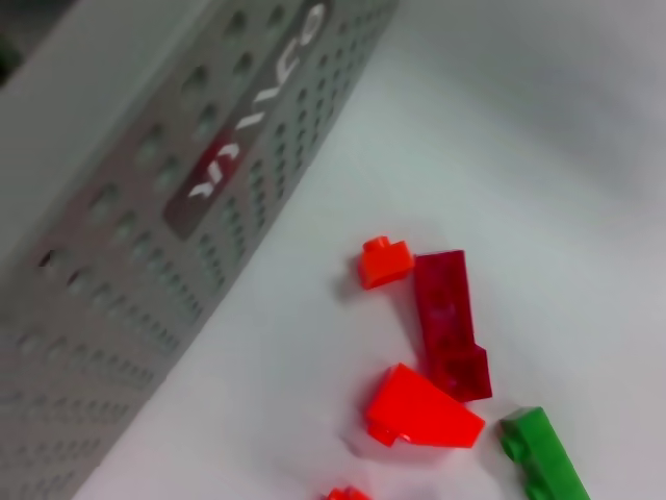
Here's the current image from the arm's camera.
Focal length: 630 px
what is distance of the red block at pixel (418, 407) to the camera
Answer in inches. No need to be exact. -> around 8 inches
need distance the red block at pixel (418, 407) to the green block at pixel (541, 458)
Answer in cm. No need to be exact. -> around 4 centimetres
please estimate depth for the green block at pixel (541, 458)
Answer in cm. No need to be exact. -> around 19 centimetres
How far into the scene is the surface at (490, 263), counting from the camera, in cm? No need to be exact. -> around 22 centimetres
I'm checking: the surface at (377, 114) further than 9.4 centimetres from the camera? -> yes
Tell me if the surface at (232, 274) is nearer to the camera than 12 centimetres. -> no
